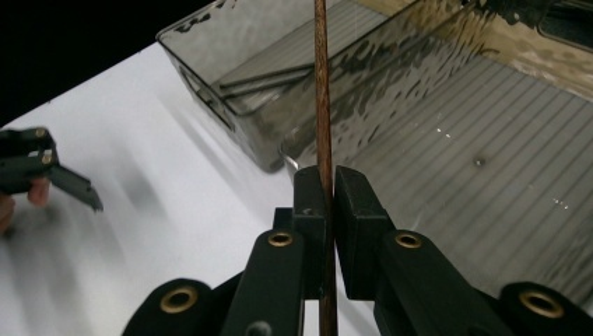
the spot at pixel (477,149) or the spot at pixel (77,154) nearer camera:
the spot at pixel (477,149)
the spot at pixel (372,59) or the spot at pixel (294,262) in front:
the spot at pixel (294,262)
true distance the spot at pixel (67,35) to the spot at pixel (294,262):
512 millimeters
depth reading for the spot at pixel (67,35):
414 millimeters
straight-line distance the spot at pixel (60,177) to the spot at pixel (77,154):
133 millimeters
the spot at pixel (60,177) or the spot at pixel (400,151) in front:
the spot at pixel (60,177)
